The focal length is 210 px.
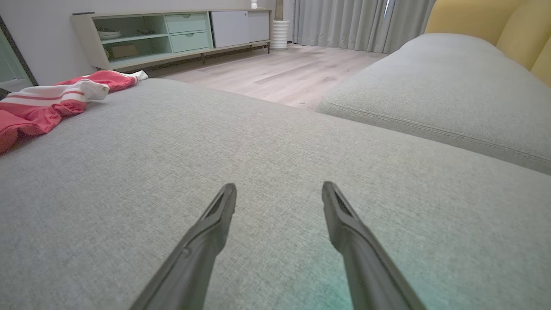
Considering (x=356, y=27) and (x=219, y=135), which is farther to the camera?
(x=356, y=27)

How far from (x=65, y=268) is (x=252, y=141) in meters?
0.172

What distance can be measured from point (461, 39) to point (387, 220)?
6.432 feet

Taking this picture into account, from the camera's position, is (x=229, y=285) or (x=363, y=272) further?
(x=229, y=285)

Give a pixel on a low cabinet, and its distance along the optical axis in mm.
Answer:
(172, 34), 1817 mm

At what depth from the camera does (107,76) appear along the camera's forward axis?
0.410 meters

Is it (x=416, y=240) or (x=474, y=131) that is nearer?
(x=416, y=240)

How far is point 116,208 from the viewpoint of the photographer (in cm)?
15.3

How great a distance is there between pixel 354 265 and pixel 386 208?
3.75 inches

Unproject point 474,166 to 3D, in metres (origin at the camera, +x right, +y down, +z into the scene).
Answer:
(0.194, -0.006, 0.200)

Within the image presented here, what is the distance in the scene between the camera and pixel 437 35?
5.263 feet

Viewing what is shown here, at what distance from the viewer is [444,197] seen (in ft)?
0.528

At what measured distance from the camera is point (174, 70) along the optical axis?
83.95 inches

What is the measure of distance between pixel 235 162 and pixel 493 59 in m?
1.133

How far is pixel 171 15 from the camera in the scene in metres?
1.750

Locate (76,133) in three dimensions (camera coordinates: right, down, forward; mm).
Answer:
(-242, -47, 249)

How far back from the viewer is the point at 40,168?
195 millimetres

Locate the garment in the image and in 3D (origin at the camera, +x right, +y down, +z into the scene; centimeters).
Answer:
(38,103), at (-32.4, -9.5, 27.2)

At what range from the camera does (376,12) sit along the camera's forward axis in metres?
2.797
